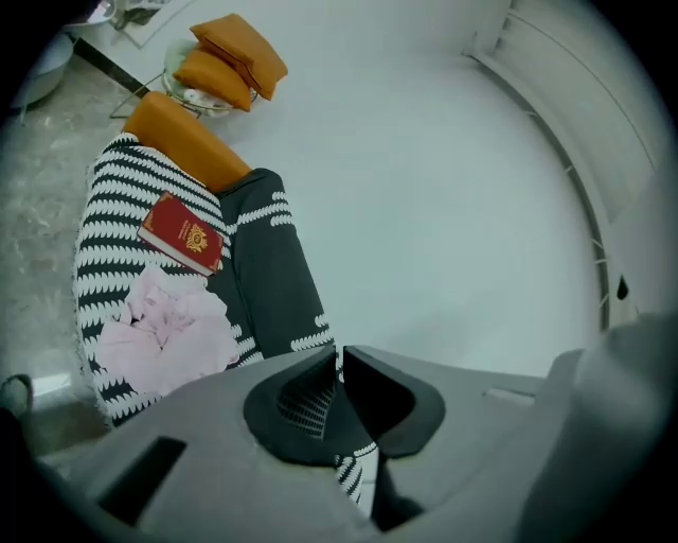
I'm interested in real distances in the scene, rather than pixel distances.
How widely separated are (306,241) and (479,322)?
0.880 meters

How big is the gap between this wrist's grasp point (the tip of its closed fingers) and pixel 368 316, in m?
0.571

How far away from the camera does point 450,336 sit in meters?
0.591

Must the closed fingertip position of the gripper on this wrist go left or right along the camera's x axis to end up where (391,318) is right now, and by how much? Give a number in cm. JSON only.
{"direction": "right", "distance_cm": 21.0}

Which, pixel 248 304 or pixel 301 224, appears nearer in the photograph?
pixel 248 304

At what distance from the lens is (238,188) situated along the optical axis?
0.654 m

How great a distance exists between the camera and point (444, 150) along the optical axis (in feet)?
2.072

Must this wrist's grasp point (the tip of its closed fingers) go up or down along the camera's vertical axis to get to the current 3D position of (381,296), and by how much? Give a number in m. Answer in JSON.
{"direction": "down", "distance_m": 0.062}

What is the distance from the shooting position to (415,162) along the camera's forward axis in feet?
2.137

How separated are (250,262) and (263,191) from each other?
0.344m

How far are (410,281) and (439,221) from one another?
11.86 inches

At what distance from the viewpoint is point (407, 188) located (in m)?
0.653

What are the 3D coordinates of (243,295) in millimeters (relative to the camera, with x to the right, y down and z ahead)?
(-406, 113, 612)

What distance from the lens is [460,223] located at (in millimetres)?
612

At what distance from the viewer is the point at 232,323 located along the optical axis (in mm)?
512

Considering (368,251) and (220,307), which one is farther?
(368,251)

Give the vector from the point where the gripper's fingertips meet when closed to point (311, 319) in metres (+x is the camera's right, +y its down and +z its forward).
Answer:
(-0.118, 0.153, 0.513)

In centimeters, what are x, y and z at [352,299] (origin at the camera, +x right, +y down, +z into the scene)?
(5.4, 13.0, 66.3)

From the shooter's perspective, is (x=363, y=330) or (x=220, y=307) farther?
(x=363, y=330)

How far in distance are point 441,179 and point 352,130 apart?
529mm

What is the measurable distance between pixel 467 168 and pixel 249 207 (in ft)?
3.605

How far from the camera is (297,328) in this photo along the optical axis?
1.984 ft

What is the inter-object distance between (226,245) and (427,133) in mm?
1165

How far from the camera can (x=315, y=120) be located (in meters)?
0.740

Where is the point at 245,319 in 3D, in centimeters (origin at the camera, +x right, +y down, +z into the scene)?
(-38.9, 21.2, 59.1)
